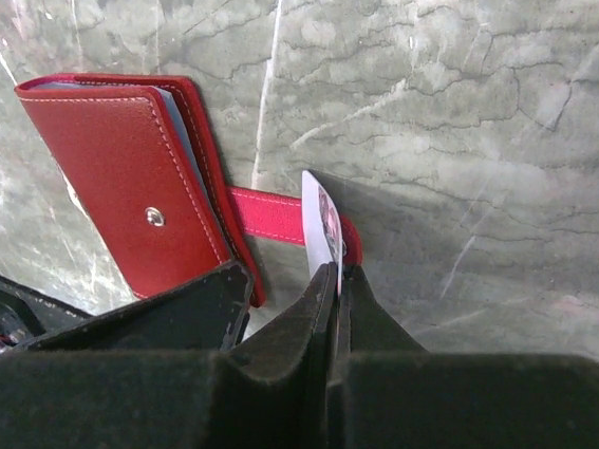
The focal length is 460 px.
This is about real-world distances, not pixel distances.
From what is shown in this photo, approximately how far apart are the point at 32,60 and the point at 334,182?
136 mm

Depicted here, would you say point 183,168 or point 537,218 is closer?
point 537,218

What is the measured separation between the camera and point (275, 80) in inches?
5.37

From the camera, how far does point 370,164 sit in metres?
0.14

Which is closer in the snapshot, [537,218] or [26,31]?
[537,218]

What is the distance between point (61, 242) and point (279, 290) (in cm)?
16.0

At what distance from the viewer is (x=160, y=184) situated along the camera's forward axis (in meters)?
0.17

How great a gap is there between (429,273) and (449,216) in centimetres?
2.6

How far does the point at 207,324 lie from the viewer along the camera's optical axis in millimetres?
174

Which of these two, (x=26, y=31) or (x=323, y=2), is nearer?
(x=323, y=2)

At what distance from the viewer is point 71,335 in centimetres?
15.9

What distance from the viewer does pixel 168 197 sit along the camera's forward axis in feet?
0.56

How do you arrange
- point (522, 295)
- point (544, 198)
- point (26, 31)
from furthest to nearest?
point (26, 31) → point (522, 295) → point (544, 198)

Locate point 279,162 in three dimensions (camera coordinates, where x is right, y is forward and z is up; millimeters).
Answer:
(-6, 156, 21)

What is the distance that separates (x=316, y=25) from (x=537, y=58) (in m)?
0.06

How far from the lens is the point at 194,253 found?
186 mm

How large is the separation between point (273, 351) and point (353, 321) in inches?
0.80

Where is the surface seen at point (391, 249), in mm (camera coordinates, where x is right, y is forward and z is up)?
(31, 154, -9)

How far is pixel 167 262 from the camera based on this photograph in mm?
197

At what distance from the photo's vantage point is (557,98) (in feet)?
0.32

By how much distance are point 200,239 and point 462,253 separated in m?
0.10

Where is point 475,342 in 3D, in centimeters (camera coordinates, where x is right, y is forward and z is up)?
(6.3, 15.9, -4.3)

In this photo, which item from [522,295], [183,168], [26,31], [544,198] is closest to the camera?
[544,198]
